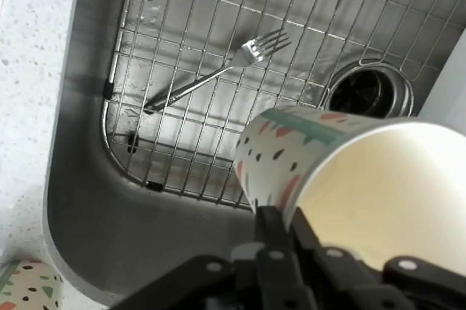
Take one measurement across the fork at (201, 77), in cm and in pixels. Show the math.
Actual span ≈ 19.2 cm
Opposite edges: (144, 106), (287, 35)
Apparent span = sqrt((287 - 144)^2 + (106 - 35)^2) = 160 px
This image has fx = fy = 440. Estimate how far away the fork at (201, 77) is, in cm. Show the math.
Depth = focal length * actual span / apparent span = 440 * 19.2 / 160 = 52.8 cm
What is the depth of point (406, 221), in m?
0.20
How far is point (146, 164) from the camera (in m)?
0.59
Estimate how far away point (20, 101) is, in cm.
31.1
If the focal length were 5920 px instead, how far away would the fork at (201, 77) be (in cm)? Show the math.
Depth = focal length * actual span / apparent span = 5920 * 19.2 / 160 = 710.4 cm
